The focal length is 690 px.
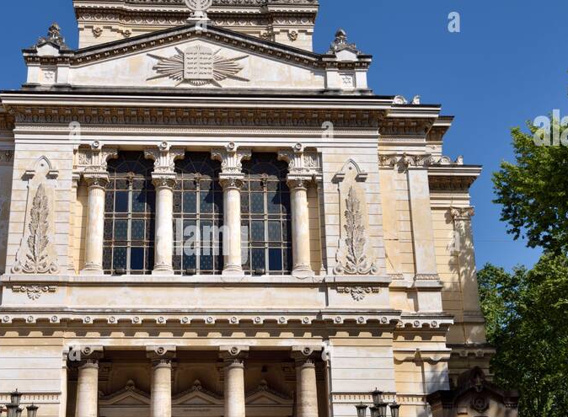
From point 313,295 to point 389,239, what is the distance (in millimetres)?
4990

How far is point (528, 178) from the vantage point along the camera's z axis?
2823 cm

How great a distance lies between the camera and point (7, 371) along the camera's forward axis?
24981 mm

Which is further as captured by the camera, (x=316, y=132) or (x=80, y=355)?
(x=316, y=132)

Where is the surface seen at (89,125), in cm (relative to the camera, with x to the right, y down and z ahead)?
(-857, -369, 3010)

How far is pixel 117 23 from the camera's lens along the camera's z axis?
1547 inches

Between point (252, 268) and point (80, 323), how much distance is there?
763cm

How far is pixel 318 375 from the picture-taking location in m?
28.7

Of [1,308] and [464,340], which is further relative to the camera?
[464,340]

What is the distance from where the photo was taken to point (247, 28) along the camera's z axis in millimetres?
40389

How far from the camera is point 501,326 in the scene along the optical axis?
159 ft

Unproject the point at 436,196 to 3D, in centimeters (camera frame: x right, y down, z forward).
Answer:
(754, -51, 3590)

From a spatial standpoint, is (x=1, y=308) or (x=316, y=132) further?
(x=316, y=132)

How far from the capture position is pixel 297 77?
107 feet

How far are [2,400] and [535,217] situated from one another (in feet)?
71.6

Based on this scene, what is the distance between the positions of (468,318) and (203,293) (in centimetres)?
1323

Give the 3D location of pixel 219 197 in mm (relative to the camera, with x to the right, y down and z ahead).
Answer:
(-2858, -475, 30377)

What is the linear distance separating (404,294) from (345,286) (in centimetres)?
342

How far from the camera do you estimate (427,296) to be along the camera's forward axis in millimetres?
30331

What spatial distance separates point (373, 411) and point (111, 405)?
12795 mm

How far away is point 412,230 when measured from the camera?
31.9m
